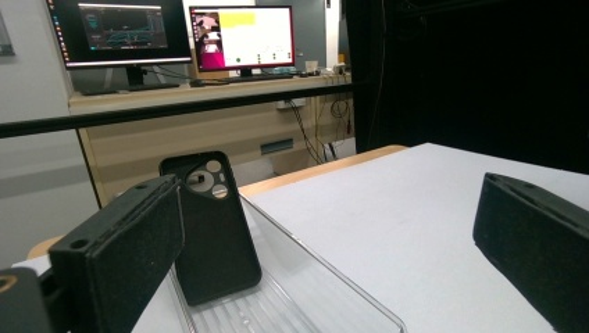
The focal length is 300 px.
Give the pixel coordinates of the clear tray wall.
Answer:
(327,278)

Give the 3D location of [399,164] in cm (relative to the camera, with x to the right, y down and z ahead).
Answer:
(21.5, -0.3, 62.3)

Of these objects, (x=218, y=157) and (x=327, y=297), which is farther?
(x=218, y=157)

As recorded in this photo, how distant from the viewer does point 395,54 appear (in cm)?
154.6

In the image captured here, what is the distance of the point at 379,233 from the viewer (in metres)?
0.383

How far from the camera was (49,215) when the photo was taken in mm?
1200

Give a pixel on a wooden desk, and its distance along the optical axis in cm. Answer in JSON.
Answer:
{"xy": [209, 139], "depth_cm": 152.7}

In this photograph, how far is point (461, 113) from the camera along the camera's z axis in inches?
54.75

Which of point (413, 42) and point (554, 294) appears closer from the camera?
point (554, 294)

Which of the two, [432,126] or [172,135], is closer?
[172,135]

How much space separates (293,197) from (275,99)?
0.871 metres

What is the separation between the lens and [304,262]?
0.818 feet

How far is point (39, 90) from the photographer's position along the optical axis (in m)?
1.089

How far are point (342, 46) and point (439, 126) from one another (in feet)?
3.630

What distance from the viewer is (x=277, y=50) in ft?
6.252

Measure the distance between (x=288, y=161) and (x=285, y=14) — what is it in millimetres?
962

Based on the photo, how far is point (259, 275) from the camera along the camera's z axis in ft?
0.986

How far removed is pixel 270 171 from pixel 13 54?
63.95 inches

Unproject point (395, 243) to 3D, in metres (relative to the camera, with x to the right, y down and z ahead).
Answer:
(0.120, 0.093, 0.361)

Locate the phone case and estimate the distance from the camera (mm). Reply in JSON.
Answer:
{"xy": [211, 225], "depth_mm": 319}
